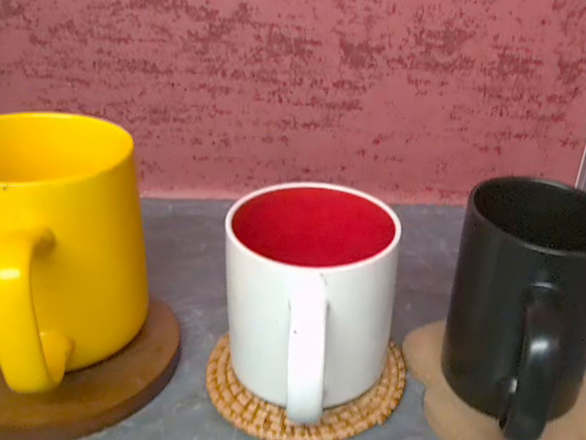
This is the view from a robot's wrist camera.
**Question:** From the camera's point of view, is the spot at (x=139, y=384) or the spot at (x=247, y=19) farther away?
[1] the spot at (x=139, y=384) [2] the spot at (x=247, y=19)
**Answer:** [2]

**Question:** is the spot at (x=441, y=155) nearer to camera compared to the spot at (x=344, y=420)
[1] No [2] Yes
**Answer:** [1]

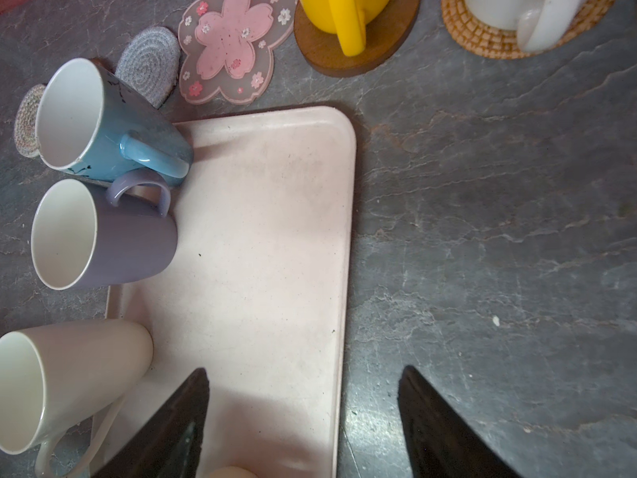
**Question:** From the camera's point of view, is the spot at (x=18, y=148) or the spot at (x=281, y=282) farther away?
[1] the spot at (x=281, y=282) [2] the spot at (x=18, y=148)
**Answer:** [2]

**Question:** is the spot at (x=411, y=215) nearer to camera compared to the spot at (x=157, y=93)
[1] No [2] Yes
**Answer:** [2]

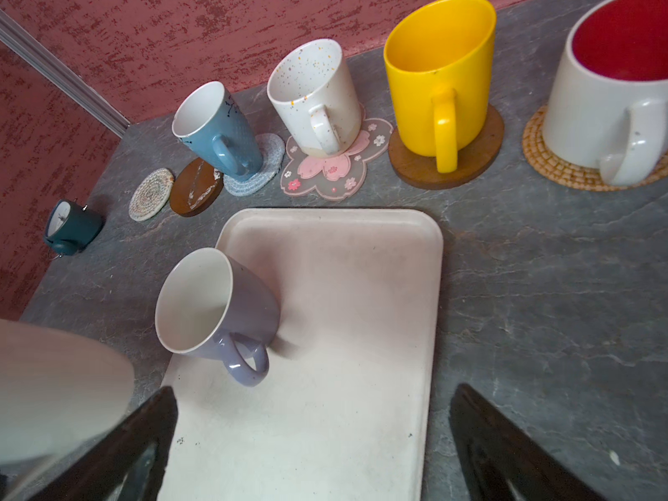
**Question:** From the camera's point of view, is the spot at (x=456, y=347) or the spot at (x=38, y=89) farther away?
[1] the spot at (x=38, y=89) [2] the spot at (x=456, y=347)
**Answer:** [1]

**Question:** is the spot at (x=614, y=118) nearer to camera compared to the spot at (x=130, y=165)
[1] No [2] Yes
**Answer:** [2]

